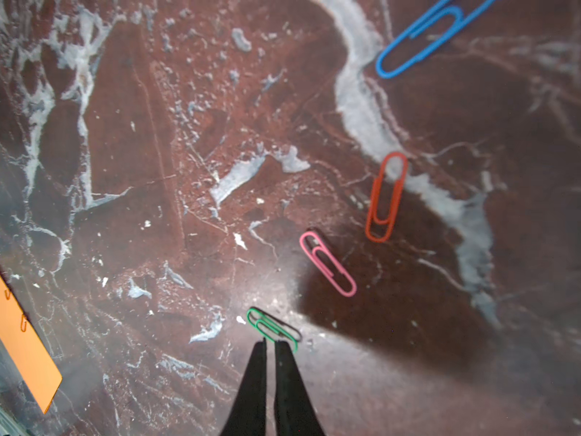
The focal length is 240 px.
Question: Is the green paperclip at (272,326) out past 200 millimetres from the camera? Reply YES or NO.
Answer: NO

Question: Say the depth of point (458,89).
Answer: Point (458,89) sits 71 millimetres from the camera.

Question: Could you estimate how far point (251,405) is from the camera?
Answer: In camera coordinates, point (251,405) has a depth of 65 millimetres.

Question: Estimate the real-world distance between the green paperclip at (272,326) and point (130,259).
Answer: Point (130,259) lies at a distance from the green paperclip at (272,326) of about 107 millimetres.

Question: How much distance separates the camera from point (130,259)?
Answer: The camera sees point (130,259) at a depth of 154 millimetres.

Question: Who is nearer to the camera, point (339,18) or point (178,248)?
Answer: Between point (339,18) and point (178,248), the lens is nearest to point (339,18).

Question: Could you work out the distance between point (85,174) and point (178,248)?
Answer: The distance separating point (85,174) and point (178,248) is roughly 90 millimetres.

